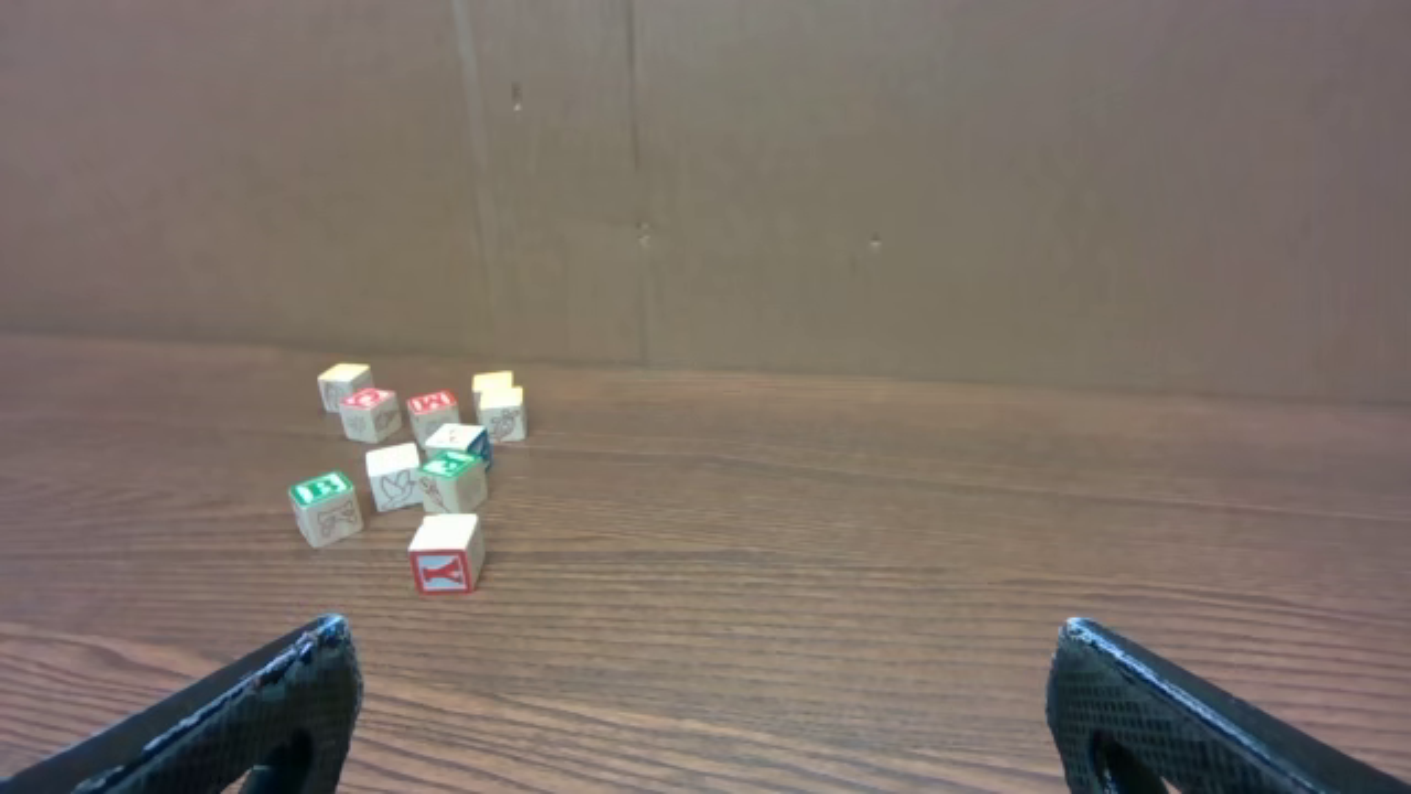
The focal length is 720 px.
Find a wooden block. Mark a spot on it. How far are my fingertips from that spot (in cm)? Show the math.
Where the fingertips would meet: at (697, 656), depth ~ 9.5 cm
Wooden block: at (393, 462), depth ~ 44.9 cm
Forward = object depth - fingertip depth = 44.9 - 9.5 = 35.4 cm
Right of the fingertips ~ -19.2 cm
Down from the fingertips ~ 0.8 cm
Total distance = sqrt(forward**2 + right**2 + down**2) = sqrt(35.4**2 + (-19.2)**2 + 0.8**2) = 40.3 cm
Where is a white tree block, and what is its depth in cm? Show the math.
Location: (369, 409)
Edges: (342, 415), (400, 415)
Span in pixels = 400 - 342 = 58 px
Real span ~ 4.1 cm
Depth = focal length * real span / span in pixels = 720 * 4.1 / 58 = 50.9 cm
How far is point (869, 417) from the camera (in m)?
0.551
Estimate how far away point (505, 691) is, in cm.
32.1
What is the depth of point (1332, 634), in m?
0.340
